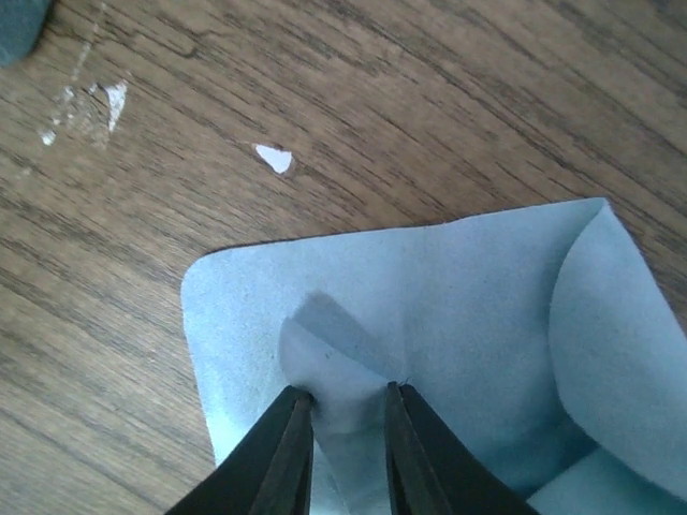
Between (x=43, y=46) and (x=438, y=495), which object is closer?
(x=438, y=495)

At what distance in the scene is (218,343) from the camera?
9.8 centimetres

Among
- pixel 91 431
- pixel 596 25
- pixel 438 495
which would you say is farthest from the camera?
pixel 91 431

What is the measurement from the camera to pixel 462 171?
0.088 m

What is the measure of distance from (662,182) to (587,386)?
0.148 ft

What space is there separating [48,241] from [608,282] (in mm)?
123

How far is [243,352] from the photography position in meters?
0.098

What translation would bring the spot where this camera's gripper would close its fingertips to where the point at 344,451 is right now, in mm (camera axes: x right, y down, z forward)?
(-1, 11, 2)

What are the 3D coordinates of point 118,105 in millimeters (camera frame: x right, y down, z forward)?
(-48, -33, 90)

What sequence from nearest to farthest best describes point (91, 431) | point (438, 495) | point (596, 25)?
point (438, 495) < point (596, 25) < point (91, 431)

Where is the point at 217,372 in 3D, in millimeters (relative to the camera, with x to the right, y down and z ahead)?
(-29, 27, 99)

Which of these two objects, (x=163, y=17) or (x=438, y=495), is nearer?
(x=438, y=495)

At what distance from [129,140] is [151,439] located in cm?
7.3

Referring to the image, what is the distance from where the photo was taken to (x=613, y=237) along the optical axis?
0.280 feet

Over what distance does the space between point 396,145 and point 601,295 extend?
5.1cm

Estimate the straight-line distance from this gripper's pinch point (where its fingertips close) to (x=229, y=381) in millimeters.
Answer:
29

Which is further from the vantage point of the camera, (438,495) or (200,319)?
(200,319)

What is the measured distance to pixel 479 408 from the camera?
0.313 ft

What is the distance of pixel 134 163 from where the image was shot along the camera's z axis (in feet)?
0.303

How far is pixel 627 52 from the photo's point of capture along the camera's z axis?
0.082 metres

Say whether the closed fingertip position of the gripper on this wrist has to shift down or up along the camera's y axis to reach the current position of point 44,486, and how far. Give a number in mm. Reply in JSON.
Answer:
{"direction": "down", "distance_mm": 26}

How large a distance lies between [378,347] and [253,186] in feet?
0.149

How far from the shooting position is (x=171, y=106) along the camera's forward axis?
3.53 inches

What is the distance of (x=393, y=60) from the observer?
0.279ft

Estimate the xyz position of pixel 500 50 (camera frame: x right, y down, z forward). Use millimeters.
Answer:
(32, -42, 84)

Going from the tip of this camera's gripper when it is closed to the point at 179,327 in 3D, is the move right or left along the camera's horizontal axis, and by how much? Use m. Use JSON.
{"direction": "left", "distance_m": 0.040}

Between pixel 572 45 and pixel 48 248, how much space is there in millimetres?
122
